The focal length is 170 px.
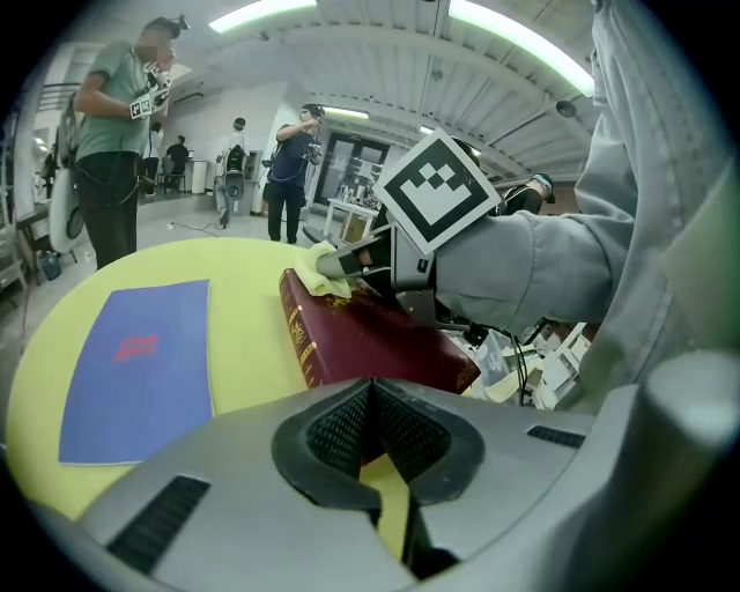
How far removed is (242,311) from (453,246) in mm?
232

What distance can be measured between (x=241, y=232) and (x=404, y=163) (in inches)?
121.18

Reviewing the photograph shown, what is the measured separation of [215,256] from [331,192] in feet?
18.40

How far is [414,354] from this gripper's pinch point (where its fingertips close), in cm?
7.0

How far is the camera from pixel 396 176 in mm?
104

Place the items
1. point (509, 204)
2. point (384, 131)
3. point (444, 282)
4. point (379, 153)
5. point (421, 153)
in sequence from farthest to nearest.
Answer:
1. point (379, 153)
2. point (384, 131)
3. point (509, 204)
4. point (444, 282)
5. point (421, 153)

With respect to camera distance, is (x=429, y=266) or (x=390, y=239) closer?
(x=429, y=266)

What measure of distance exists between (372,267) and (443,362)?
0.12 meters

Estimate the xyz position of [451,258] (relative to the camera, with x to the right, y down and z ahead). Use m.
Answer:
(0.059, -0.024, 0.116)

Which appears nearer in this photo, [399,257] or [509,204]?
[399,257]

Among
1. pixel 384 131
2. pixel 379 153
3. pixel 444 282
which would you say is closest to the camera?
pixel 444 282

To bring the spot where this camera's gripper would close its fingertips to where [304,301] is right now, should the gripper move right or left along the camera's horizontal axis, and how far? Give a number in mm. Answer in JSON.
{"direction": "left", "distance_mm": 77}

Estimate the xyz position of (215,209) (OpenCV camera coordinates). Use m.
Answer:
(-3.271, -1.767, 2.806)

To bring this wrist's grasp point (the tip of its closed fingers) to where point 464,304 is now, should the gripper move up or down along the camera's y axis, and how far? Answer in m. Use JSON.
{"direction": "up", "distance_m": 0.044}

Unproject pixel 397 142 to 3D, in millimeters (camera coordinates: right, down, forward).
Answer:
(743, -3965, 3755)

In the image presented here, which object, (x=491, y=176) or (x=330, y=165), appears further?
(x=330, y=165)

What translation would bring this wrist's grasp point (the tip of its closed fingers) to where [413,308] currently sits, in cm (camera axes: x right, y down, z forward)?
(3.5, -3.8, 5.6)

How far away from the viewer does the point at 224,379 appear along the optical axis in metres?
0.11

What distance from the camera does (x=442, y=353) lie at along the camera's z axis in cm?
18.2

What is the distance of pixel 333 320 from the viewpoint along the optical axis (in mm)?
170

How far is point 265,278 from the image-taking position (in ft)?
0.86

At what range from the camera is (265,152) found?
2.52 m

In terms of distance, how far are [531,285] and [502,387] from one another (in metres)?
1.50

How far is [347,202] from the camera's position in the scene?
227.6cm

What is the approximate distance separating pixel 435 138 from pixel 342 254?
124 mm

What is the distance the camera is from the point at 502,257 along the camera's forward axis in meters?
0.10

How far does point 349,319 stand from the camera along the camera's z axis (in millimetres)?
180
